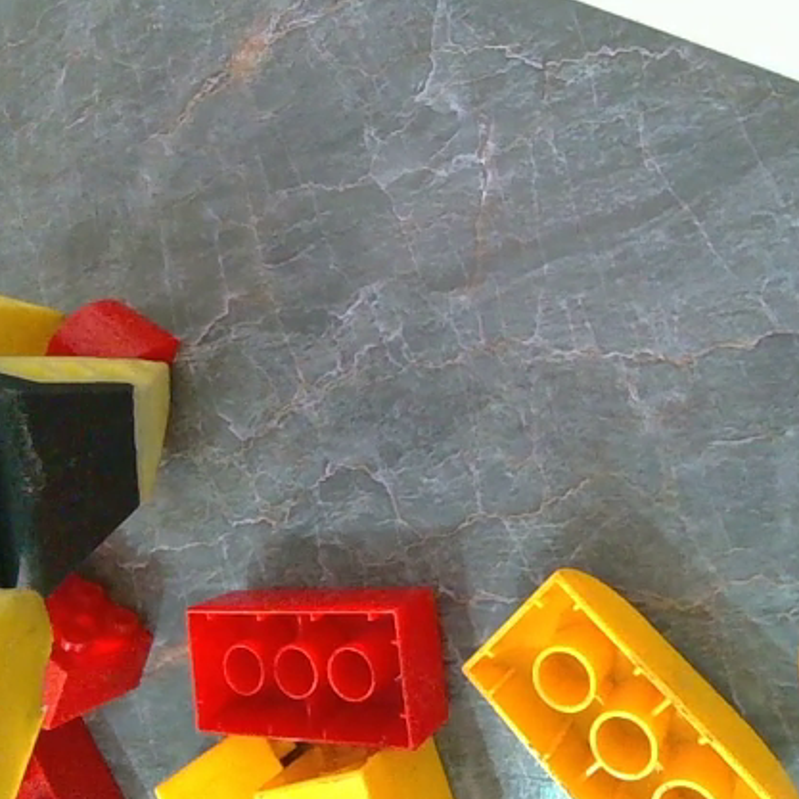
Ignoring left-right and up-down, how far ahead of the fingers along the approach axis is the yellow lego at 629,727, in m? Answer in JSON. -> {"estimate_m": 0.033}
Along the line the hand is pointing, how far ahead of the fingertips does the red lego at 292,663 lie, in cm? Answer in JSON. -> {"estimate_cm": 6.3}
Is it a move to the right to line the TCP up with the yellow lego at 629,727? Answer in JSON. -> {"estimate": true}
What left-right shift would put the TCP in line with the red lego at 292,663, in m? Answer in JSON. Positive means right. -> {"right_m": -0.033}
